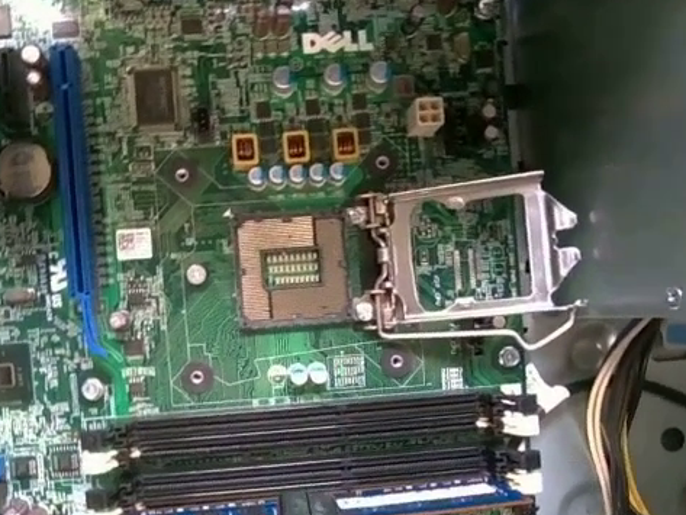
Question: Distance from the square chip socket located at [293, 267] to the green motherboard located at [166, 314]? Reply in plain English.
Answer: About 51 millimeters, straight-line.

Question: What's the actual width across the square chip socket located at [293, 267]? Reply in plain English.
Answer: About 40 millimeters across.

